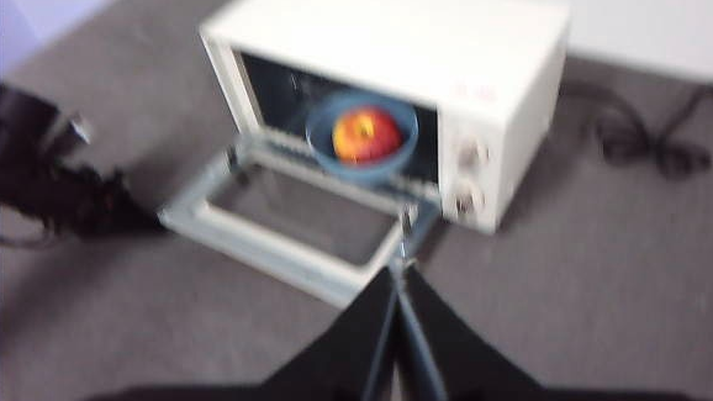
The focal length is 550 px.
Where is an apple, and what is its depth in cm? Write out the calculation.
Pixel: (366, 136)
Opposite edges: (333, 145), (396, 124)
Span in pixels = √((396 - 333)² + (145 - 124)²) = 66 px
Real span ≈ 6.9 cm
Depth = focal length × real span / span in pixels = 550 × 6.9 / 66 = 57.5 cm
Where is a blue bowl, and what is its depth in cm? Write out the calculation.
Pixel: (369, 174)
Opposite edges: (306, 123), (413, 150)
Span in pixels = √((413 - 306)² + (150 - 123)²) = 110 px
Real span ≈ 12.0 cm
Depth = focal length × real span / span in pixels = 550 × 12.0 / 110 = 60.0 cm
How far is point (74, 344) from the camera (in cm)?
58.9
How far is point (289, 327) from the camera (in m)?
0.59
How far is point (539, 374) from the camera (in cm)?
54.7
